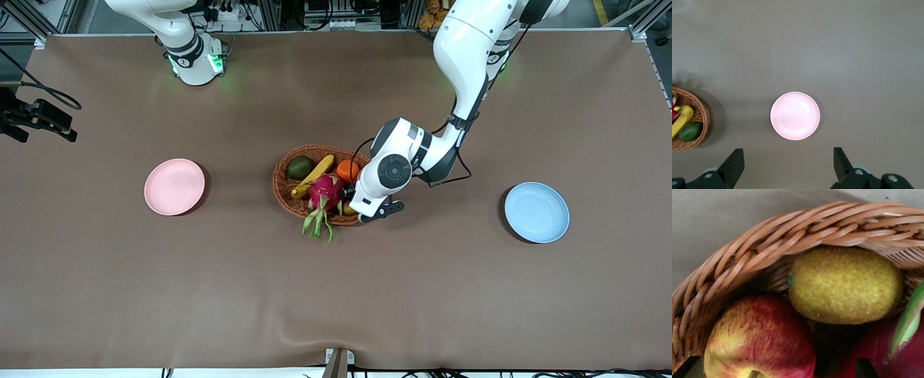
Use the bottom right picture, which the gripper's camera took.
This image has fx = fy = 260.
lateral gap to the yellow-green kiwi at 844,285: 36mm right
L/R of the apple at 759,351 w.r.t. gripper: left
